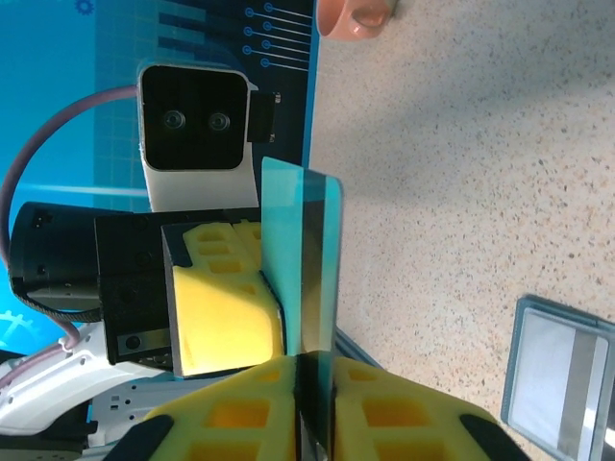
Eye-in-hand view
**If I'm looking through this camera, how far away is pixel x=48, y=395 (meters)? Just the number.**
0.32

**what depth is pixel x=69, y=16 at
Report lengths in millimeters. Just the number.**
664

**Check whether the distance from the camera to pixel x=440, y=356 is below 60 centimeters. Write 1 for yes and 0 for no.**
1

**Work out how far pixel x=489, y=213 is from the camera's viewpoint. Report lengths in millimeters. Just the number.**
331

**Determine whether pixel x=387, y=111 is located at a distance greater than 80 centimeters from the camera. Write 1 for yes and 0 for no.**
0

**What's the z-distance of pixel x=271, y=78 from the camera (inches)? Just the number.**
31

